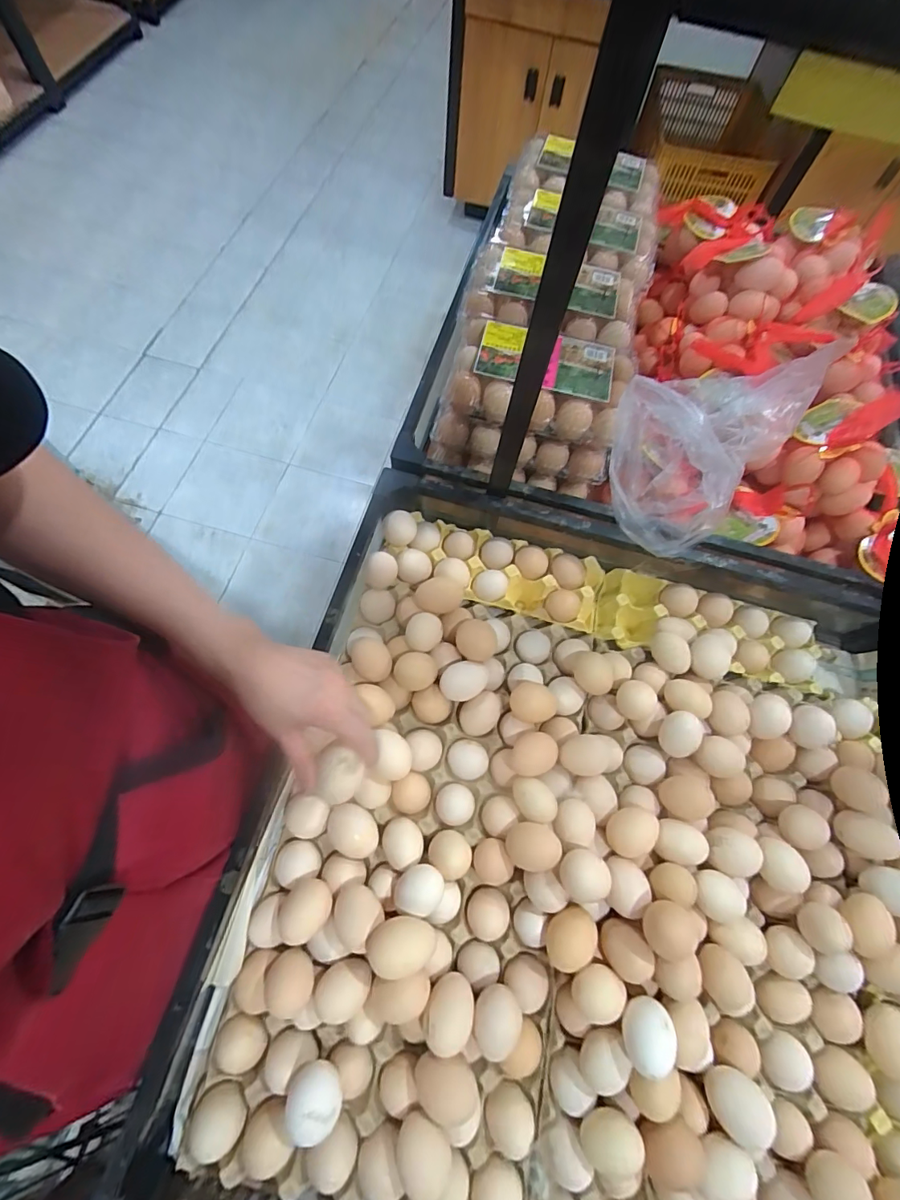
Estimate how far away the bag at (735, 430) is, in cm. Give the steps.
Edge pixels: (841, 338), (661, 557)
Actual size: about 32.6 cm
Size in pixels = sqrt((841 - 661)^2 + (557 - 338)^2) = 283 px
Focal length: about 470 px
Distance = focal length * actual size / size in pixels = 470 * 32.6 / 283 = 54.1 cm
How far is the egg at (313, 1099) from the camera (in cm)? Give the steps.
Edge pixels: (321, 1060), (306, 1149)
Actual size: about 7.6 cm
Size in pixels = sqrt((321 - 306)^2 + (1149 - 1060)^2) = 90 px
Distance = focal length * actual size / size in pixels = 470 * 7.6 / 90 = 39.7 cm
